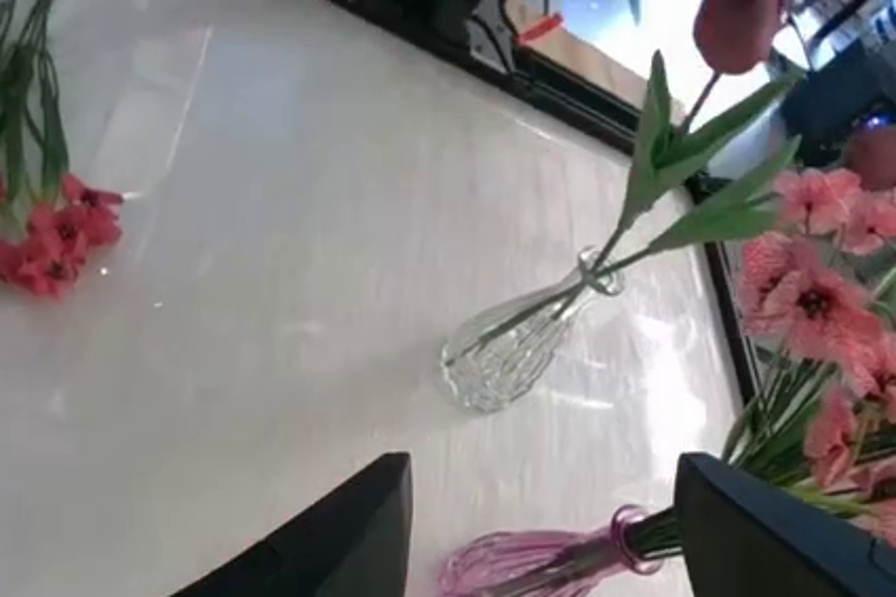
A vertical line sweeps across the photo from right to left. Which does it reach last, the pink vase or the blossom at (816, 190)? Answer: the pink vase
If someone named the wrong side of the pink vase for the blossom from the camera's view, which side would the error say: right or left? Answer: left
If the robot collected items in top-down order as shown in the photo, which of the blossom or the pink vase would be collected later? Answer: the pink vase
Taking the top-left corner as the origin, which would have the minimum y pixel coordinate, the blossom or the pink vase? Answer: the blossom
